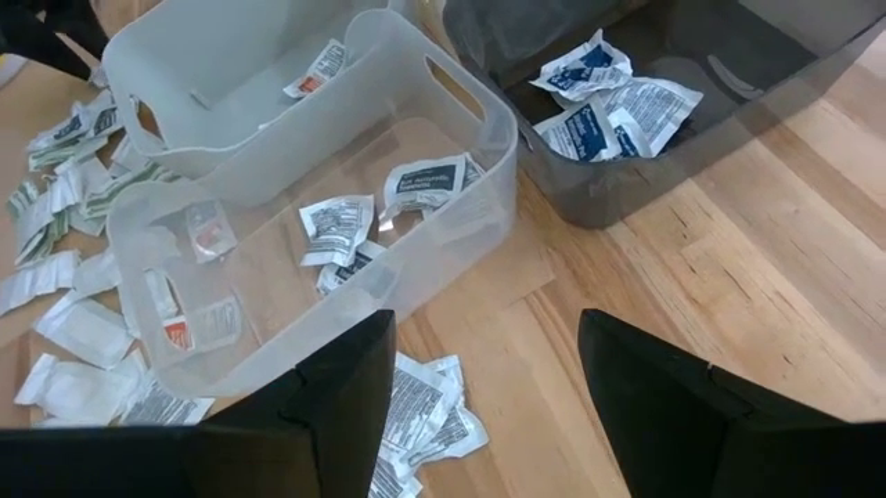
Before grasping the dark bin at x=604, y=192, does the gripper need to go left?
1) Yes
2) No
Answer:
2
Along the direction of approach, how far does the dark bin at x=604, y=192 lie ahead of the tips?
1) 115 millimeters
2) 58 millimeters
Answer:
1
